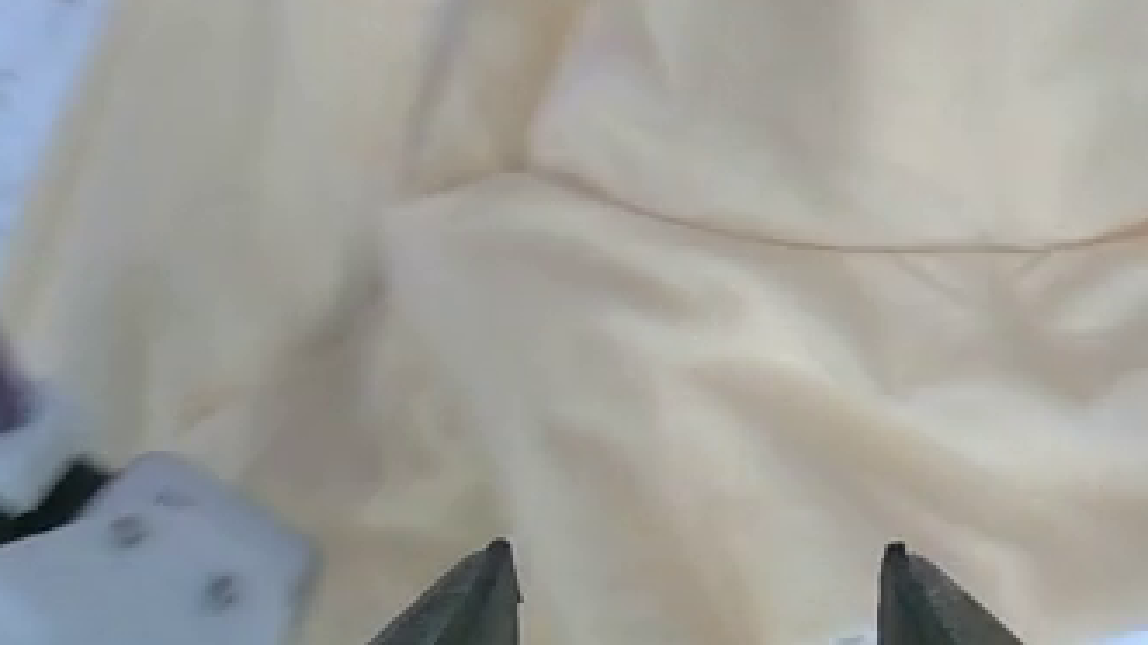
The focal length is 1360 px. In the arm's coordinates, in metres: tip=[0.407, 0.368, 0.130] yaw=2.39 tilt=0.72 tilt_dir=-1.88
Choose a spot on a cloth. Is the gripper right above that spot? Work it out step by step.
Cloth: pixel (1121, 84)
Spot straight below the gripper: (915, 375)
Offset right in the image ≈ 0.034 m
Offset up in the image ≈ 0.053 m
Image right, in the arm's axes = (cos(yaw), sin(yaw)) = (cos(2.39), sin(2.39)) = (-0.731, 0.683)
Image up, in the arm's axes = (-sin(yaw), cos(yaw)) = (-0.683, -0.731)
Move = offset right × image right + offset up × image up = 0.034 × (-0.731, 0.683) + 0.053 × (-0.683, -0.731) = (-0.061, -0.016) m
Goal = tip + move = (0.407, 0.368) + (-0.061, -0.016) = (0.346, 0.352) m
Length of the move = √((-0.061)² + (-0.016)²) = 0.063 m
Lined up (within 0.02 m)? 0.063 ≥ 0.02, so no
